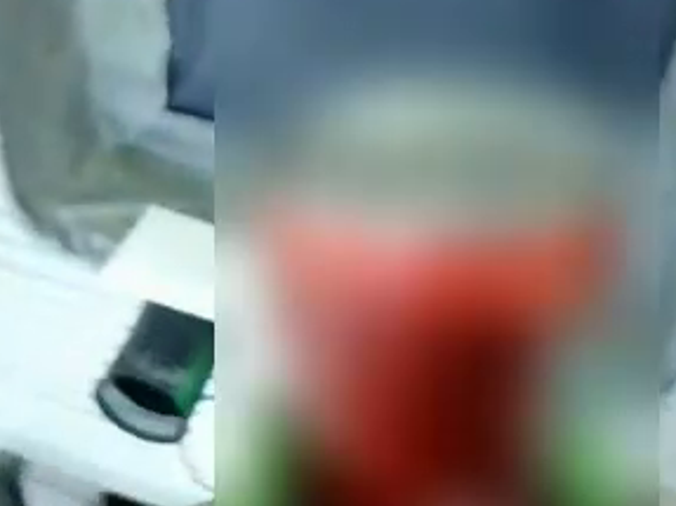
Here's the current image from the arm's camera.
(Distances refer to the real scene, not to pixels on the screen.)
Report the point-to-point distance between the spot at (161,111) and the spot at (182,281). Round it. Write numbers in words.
Three inches.

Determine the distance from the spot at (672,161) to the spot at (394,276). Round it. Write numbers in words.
Ten inches.

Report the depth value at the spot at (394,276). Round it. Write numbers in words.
Four inches.

